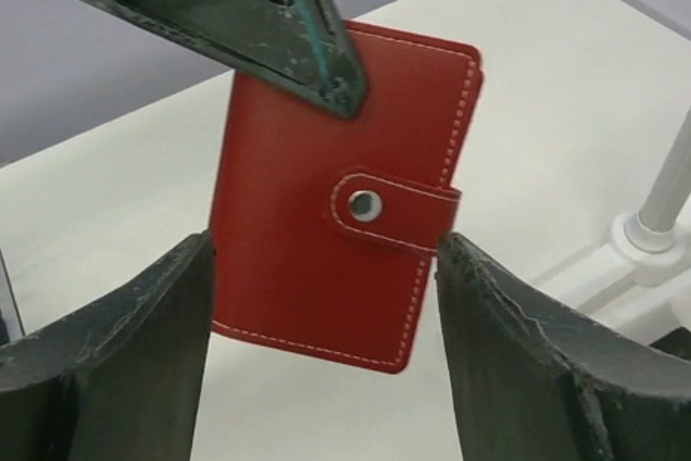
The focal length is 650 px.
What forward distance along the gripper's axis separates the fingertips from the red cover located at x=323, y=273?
0.020 m
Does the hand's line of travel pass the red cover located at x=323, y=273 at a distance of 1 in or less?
no
